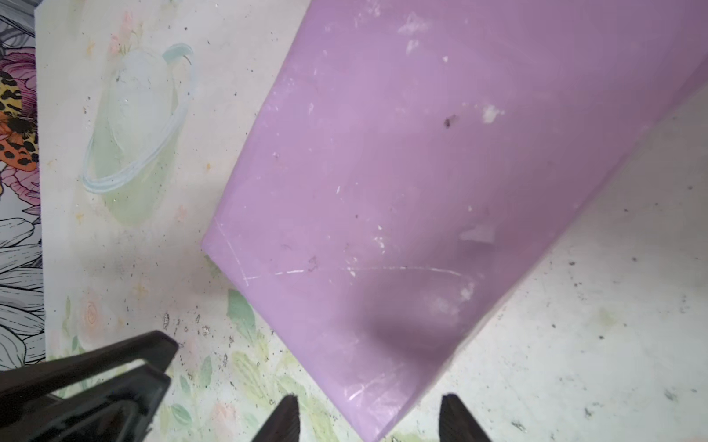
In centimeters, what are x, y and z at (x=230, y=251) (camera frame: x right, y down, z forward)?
(-6.6, 1.6, 16.3)

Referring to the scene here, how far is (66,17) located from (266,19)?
1.399 ft

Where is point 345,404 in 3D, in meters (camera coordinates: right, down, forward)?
(-0.004, 0.074, 0.122)

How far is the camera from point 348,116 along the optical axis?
0.427ft

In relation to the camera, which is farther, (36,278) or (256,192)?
(36,278)

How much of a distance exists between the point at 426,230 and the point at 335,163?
49 mm

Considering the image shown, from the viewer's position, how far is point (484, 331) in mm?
166

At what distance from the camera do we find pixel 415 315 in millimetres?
110

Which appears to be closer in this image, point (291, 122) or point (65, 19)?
point (291, 122)

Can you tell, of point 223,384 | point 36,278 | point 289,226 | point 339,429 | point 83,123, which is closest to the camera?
point 289,226

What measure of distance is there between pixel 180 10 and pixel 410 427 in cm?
42.3

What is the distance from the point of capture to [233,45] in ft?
0.95

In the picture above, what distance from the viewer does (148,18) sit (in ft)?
1.20

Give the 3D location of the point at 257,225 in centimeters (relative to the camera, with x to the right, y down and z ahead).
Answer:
(-4.9, 0.3, 15.3)

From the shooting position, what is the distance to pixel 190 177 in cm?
31.7

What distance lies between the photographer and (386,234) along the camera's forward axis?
119mm

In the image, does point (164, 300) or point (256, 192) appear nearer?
point (256, 192)

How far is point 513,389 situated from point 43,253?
2.341ft

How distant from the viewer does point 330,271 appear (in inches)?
5.13

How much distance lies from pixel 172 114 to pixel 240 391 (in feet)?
0.91

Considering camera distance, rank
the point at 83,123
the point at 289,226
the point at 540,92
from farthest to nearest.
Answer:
the point at 83,123 > the point at 289,226 > the point at 540,92

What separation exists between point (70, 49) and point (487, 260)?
64.0 centimetres

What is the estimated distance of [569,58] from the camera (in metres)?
0.10
